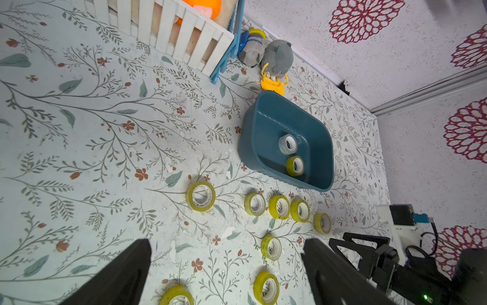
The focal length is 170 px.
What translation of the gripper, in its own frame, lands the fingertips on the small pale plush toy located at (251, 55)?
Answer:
Right by 4.7 cm; up by 9.5 cm; forward by 39.6 cm
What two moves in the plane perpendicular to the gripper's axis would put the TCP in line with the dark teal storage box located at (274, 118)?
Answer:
Right by 11.0 cm; down by 3.7 cm
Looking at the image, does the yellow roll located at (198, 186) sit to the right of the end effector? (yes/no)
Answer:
No
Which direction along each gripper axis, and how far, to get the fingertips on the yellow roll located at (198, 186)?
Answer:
Left by 5.8 cm; down by 10.0 cm; forward by 17.9 cm
